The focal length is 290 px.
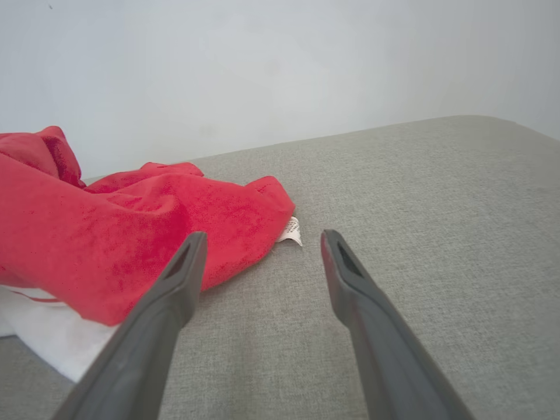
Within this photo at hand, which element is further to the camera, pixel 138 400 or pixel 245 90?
pixel 245 90

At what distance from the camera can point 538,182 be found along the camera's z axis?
255 mm

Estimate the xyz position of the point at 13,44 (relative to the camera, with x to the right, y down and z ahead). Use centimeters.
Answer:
(-47.8, -29.9, 49.9)

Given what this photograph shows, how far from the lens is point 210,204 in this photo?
0.219 metres

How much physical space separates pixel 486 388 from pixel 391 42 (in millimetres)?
571

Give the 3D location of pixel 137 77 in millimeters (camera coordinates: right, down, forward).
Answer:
(-265, -246, 541)

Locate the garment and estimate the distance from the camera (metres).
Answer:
[76,233], 0.163 metres

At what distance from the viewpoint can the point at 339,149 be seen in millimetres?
376

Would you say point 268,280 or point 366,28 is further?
point 366,28

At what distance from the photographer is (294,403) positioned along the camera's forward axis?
0.134 m

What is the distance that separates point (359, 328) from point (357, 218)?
0.174m

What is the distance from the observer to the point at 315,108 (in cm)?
58.5

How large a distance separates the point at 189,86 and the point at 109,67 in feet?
0.480

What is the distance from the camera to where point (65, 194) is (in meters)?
0.172

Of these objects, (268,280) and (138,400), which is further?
(268,280)

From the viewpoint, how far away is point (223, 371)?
150 mm

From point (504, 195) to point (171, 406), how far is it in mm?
295

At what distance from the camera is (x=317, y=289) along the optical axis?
0.186 meters
